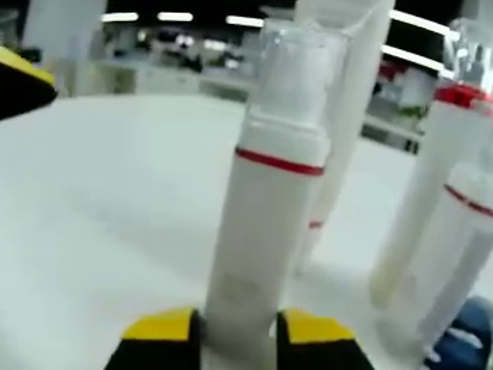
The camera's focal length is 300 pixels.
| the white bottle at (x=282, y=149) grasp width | 2.6 cm |
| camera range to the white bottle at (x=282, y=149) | 8.5 cm |
